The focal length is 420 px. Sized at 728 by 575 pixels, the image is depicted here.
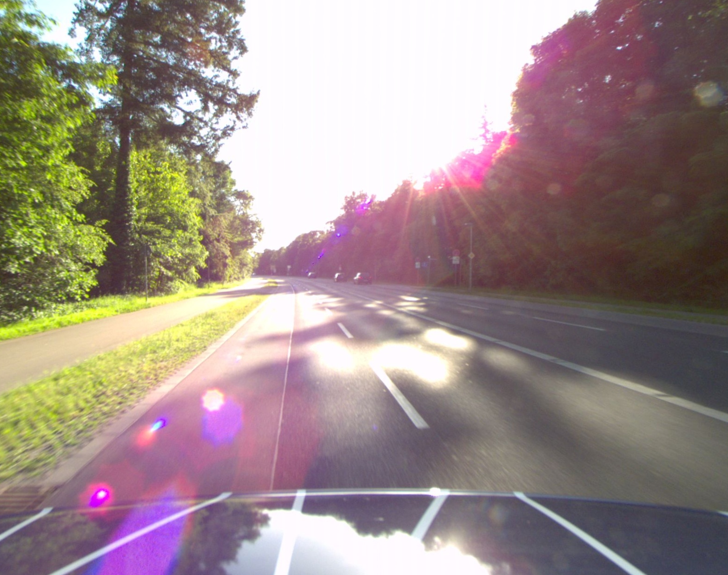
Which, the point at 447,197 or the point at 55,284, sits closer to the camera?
the point at 55,284

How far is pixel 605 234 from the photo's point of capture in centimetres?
2334

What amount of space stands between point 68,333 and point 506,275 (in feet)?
101

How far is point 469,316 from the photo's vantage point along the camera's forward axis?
49.7 feet

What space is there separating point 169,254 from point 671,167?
87.5ft

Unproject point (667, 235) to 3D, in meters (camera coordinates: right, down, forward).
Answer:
(13.19, -2.35, 21.09)

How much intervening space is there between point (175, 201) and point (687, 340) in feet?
100

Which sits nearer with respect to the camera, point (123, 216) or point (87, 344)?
point (87, 344)

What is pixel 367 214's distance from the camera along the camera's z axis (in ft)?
256

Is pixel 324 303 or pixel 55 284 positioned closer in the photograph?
pixel 55 284

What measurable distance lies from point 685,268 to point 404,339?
15931mm

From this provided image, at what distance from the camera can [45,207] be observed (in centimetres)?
1127

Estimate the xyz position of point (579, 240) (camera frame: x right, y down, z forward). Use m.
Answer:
(10.67, -2.45, 23.50)

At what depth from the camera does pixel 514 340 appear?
10.4 metres

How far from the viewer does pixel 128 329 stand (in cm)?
1205

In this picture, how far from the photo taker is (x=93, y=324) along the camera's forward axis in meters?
12.8

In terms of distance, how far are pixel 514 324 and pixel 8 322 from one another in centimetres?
1501

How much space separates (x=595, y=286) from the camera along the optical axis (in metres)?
26.8

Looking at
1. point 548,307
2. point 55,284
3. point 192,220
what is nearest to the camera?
point 55,284

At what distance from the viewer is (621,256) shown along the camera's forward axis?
22990 mm

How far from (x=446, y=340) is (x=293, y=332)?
13.8 feet

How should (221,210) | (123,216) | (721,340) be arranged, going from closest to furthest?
(721,340) < (123,216) < (221,210)

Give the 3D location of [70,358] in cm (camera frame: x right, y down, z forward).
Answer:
(-597, 145, 781)
